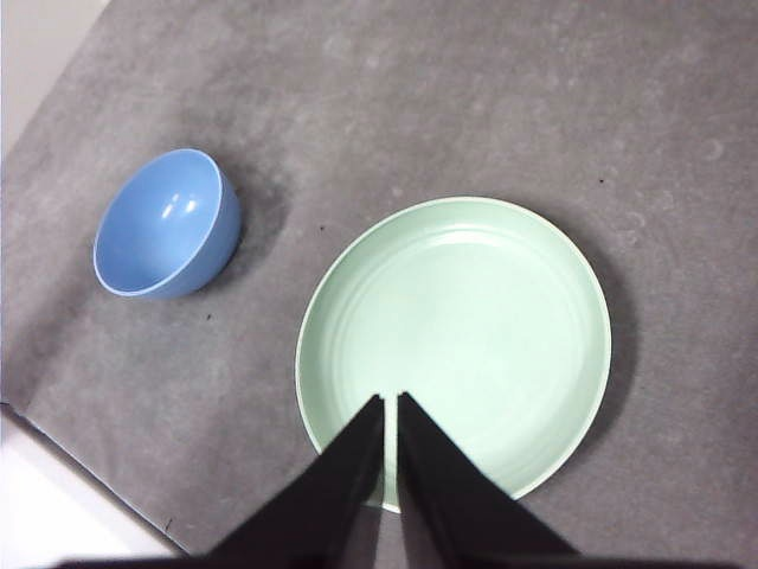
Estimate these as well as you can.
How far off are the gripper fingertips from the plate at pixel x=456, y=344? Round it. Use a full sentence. Distance from the claw tips to the plate at pixel x=456, y=344 is estimated at 0.22 m.
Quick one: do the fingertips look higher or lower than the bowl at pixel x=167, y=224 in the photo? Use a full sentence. In the photo, the fingertips appear lower than the bowl at pixel x=167, y=224.
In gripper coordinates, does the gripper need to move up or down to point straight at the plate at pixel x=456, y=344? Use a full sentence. For pointing at the plate at pixel x=456, y=344, the required vertical shift in the tool frame is down.
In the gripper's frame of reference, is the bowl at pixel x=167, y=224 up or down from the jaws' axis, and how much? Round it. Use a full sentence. The up/down offset of the bowl at pixel x=167, y=224 from the tool axis, in gripper coordinates, is 0.06 m down.
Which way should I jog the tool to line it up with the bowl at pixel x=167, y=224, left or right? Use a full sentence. The lateral correction needed for the bowl at pixel x=167, y=224 is to the left.
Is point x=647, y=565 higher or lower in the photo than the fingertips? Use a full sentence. Point x=647, y=565 is lower in the photo.
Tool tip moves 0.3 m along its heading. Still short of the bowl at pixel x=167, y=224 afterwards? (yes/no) Yes.
